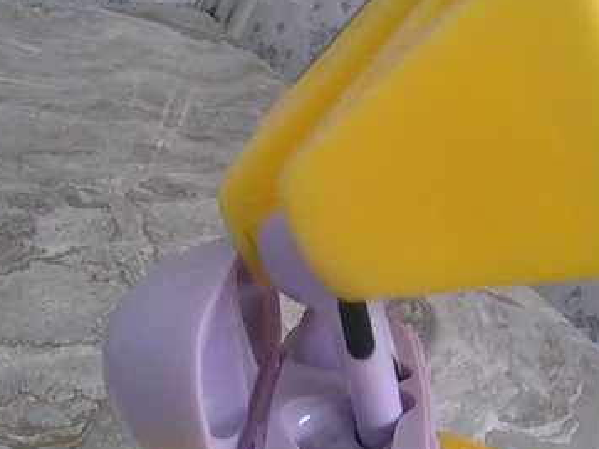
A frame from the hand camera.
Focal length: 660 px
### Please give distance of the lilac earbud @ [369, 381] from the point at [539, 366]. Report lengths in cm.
About 46.7 centimeters.

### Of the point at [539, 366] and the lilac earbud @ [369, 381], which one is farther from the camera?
The point at [539, 366].

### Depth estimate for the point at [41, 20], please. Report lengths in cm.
About 53.3 centimeters.

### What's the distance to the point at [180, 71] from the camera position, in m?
About 0.581 meters.

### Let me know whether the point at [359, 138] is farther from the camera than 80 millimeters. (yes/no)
No.

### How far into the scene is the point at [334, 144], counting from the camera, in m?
About 0.062 meters.

